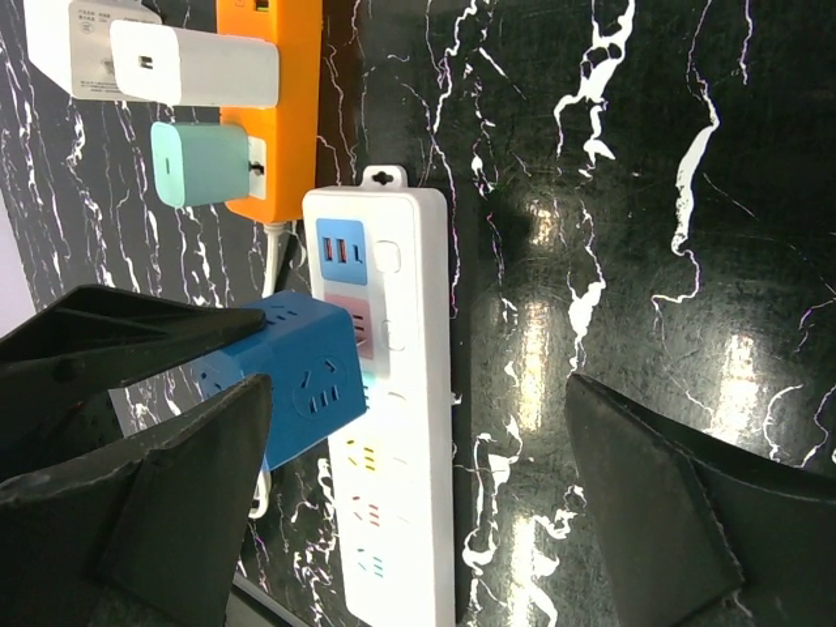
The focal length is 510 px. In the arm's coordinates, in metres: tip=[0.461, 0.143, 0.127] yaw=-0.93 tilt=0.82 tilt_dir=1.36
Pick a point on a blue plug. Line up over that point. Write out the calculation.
Blue plug: at (306, 349)
Where the gripper would land: (562, 300)
Offset right in the image ~ -0.085 m
Offset up in the image ~ -0.015 m
Image right, in the arm's axes = (cos(yaw), sin(yaw)) = (cos(-0.93), sin(-0.93)) = (0.598, -0.802)
Image up, in the arm's axes = (-sin(yaw), cos(yaw)) = (0.802, 0.598)
Move = offset right * image right + offset up * image up = -0.085 * (0.598, -0.802) + (-0.015) * (0.802, 0.598) = (-0.063, 0.059) m
Goal = tip + move = (0.461, 0.143) + (-0.063, 0.059) = (0.398, 0.202) m
Length of the move = sqrt((-0.063)**2 + 0.059**2) = 0.086 m
Lined up before moving (within 0.02 m)? 0.086 >= 0.02, so no
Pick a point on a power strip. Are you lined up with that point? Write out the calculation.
Power strip: at (375, 234)
Where the gripper would land: (562, 300)
Offset right in the image ~ -0.086 m
Offset up in the image ~ 0.029 m
Image right, in the arm's axes = (cos(yaw), sin(yaw)) = (cos(-0.93), sin(-0.93)) = (0.598, -0.802)
Image up, in the arm's axes = (-sin(yaw), cos(yaw)) = (0.802, 0.598)
Move = offset right * image right + offset up * image up = -0.086 * (0.598, -0.802) + 0.029 * (0.802, 0.598) = (-0.028, 0.086) m
Goal = tip + move = (0.461, 0.143) + (-0.028, 0.086) = (0.433, 0.229) m
Length of the move = sqrt((-0.028)**2 + 0.086**2) = 0.090 m
Lined up (within 0.02 m)? 0.090 >= 0.02, so no
